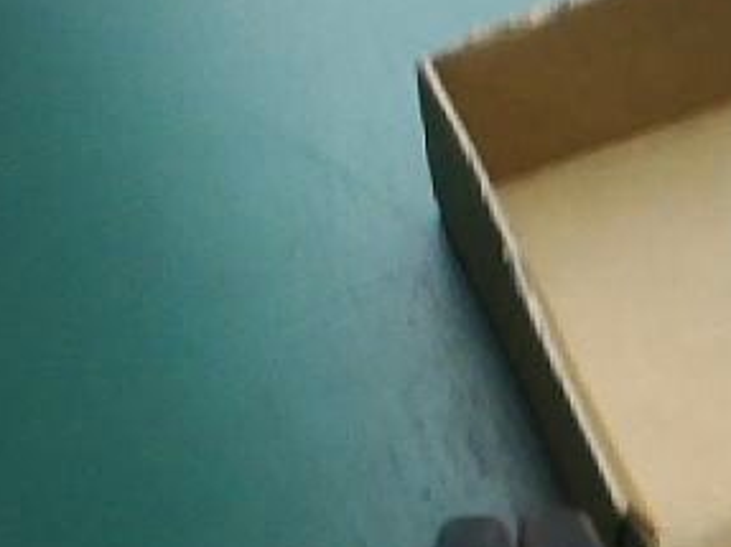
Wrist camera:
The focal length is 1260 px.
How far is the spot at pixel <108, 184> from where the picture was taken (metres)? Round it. Close to 0.55 metres.
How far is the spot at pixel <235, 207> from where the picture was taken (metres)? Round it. Close to 0.54 metres.
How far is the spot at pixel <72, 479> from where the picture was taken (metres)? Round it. Close to 0.49 metres.
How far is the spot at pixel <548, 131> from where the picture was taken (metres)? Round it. Close to 0.50 metres.
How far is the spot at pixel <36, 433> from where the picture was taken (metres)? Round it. Close to 0.50 metres.
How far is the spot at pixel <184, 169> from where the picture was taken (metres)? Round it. Close to 0.55 metres.
